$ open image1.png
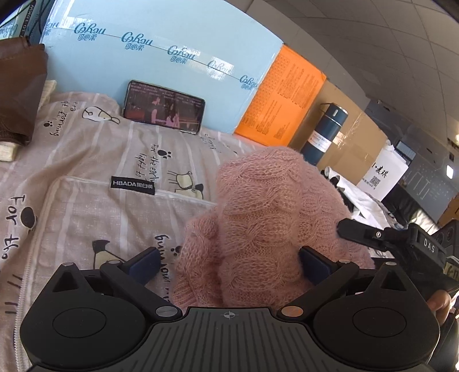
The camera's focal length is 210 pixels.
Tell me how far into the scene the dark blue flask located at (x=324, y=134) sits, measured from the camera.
~51.0 centimetres
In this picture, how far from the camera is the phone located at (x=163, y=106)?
~36.9 centimetres
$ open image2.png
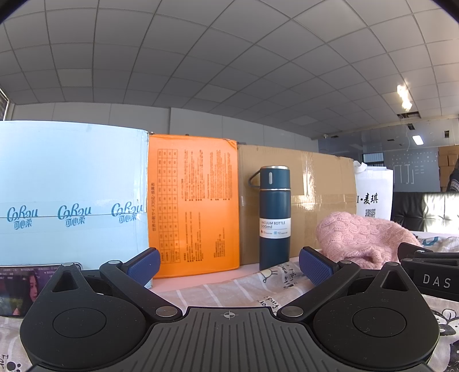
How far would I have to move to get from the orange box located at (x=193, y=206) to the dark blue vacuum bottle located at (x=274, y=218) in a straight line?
~16.5 centimetres
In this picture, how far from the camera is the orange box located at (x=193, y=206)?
~43.1 centimetres
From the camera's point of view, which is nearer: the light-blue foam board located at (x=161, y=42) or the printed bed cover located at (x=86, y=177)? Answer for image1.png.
The printed bed cover
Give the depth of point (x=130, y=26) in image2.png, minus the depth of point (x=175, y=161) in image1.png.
127.0 centimetres
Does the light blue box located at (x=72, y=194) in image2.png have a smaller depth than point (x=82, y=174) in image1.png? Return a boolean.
False
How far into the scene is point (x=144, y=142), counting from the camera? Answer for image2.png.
~33.7 centimetres
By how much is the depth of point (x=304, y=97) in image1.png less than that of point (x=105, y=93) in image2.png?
242.4 centimetres
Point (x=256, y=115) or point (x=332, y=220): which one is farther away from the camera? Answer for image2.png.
Point (x=256, y=115)
